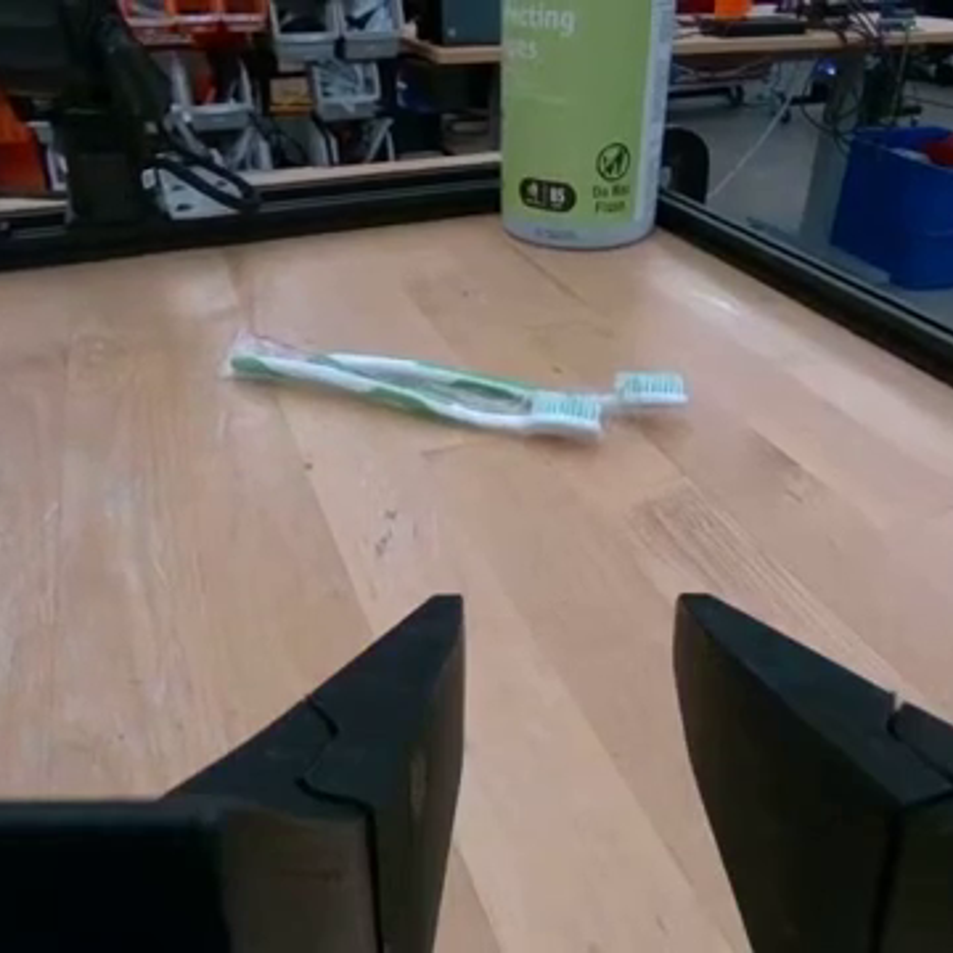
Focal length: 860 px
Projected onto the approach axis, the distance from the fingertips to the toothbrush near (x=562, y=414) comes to 10.3 inches.
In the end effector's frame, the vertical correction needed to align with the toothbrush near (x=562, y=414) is 1.9 inches down.
